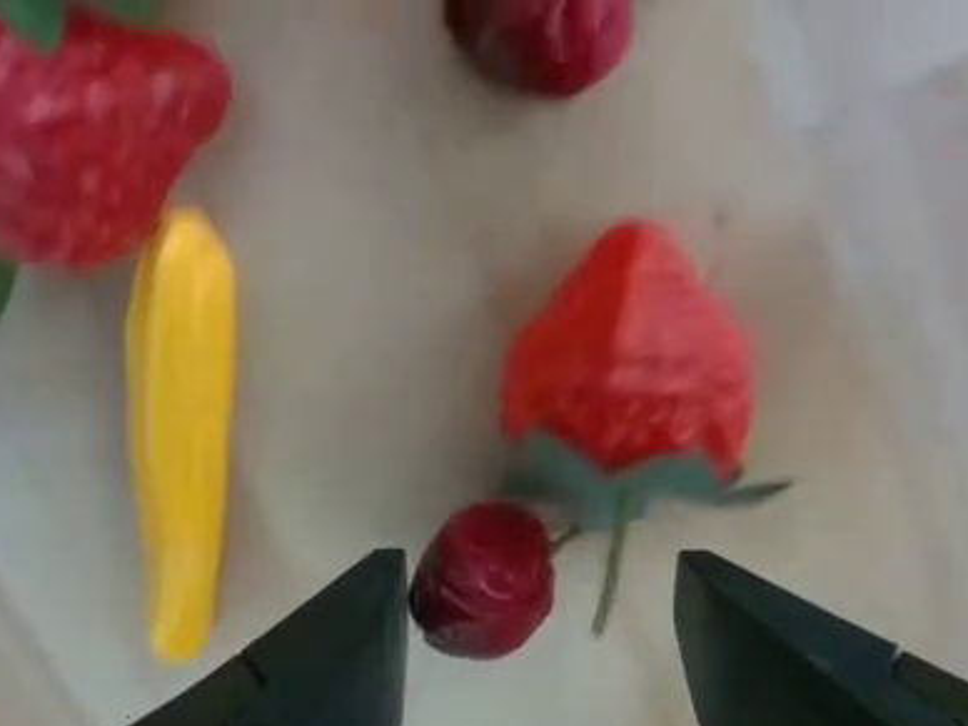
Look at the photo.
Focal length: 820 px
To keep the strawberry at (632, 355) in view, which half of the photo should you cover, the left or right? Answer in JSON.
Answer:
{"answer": "left"}
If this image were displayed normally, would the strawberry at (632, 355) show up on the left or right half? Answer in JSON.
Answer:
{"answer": "right"}
